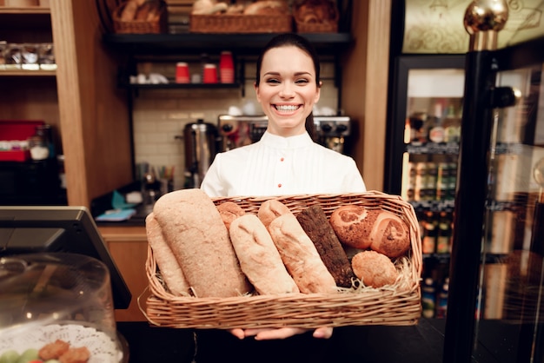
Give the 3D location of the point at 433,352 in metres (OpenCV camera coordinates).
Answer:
(0.43, 0.46, 0.98)

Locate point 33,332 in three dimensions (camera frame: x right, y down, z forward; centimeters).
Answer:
(-42, 27, 64)

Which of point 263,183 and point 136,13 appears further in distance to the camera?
point 136,13

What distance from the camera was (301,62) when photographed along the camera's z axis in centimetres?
126

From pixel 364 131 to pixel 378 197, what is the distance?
136 centimetres

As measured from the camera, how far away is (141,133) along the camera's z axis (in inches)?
118

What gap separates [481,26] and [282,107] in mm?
836

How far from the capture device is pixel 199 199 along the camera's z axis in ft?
3.04

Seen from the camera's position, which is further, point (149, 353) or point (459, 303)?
point (149, 353)

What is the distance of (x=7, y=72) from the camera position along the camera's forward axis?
231 cm

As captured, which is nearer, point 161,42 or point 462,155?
point 462,155

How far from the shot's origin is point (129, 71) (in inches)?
109

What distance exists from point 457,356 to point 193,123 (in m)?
2.41

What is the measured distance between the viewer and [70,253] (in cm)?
79

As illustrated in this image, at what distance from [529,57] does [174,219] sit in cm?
74

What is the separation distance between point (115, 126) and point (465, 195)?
264 cm

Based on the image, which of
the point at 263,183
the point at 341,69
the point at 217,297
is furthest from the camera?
the point at 341,69

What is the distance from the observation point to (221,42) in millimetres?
2439

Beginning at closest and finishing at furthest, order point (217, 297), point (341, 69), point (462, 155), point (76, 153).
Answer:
point (462, 155), point (217, 297), point (76, 153), point (341, 69)

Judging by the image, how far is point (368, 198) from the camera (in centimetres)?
107

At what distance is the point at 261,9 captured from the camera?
7.84 feet

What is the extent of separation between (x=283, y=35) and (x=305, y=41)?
3.3 inches

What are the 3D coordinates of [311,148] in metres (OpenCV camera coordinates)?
(0.16, -0.13, 1.45)
